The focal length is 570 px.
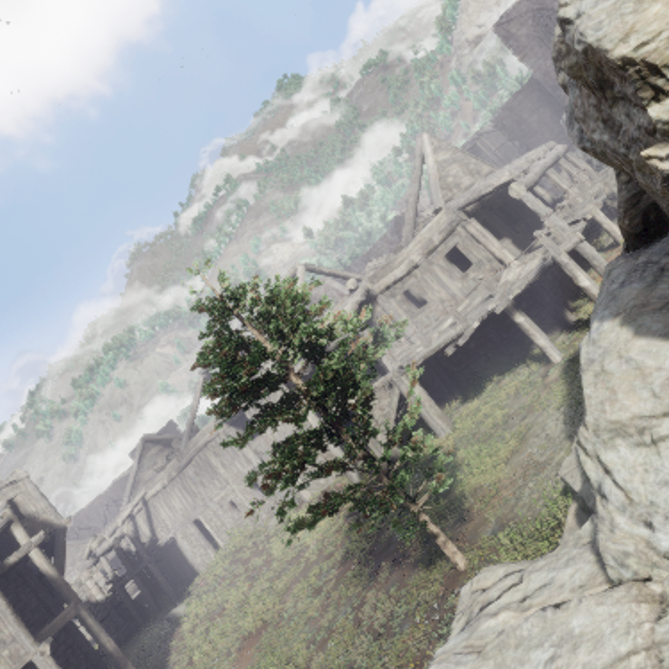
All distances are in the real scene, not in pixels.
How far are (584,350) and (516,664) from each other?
3573 millimetres

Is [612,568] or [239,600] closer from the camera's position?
[612,568]

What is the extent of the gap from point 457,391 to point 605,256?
7775mm

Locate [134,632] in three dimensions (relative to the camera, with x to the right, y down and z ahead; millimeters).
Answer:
(-12135, 17668, 37220)

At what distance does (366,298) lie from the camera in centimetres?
2244

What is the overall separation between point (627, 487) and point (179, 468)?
29.7 m

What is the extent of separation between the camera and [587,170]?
25927 mm

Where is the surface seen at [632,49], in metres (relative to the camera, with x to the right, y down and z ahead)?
(2.30, -2.21, 4.17)

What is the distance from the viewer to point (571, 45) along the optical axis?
504 cm

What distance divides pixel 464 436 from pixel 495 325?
4113 mm

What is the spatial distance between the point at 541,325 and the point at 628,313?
13098 mm

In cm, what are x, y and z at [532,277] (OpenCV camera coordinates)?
(609, -186, 1756)

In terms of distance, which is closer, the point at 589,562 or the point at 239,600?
the point at 589,562

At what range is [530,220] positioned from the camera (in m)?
22.8

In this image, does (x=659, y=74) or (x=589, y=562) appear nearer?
(x=659, y=74)

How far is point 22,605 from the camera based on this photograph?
2305 centimetres

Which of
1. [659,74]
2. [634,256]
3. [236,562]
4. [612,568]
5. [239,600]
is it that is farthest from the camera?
[236,562]

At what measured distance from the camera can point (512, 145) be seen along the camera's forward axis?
66.5 meters

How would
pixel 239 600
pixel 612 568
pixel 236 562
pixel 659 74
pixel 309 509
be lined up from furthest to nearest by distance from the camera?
1. pixel 236 562
2. pixel 239 600
3. pixel 309 509
4. pixel 612 568
5. pixel 659 74

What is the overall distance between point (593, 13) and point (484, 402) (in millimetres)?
16142

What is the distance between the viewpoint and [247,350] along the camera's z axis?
1270cm

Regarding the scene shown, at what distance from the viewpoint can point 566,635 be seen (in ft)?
19.2

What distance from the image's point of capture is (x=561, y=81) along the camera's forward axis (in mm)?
7857
